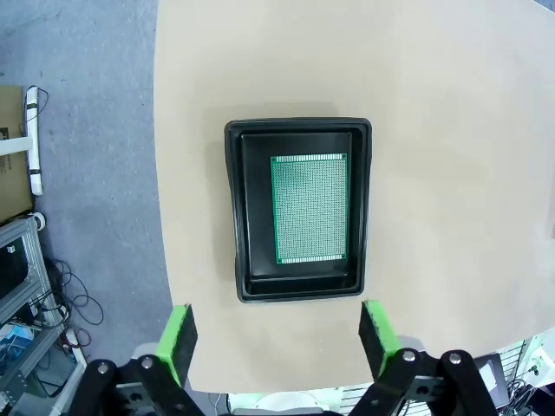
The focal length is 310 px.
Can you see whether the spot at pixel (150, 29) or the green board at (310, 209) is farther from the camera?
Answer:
the spot at pixel (150, 29)
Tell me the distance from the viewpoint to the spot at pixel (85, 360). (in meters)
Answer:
roughly 1.420 meters
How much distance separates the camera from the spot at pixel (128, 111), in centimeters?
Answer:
roughly 108.2 centimeters
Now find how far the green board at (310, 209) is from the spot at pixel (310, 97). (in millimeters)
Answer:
roughly 116 millimeters
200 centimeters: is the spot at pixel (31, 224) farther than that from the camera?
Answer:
nope
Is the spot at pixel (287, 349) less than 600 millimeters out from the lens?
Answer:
yep
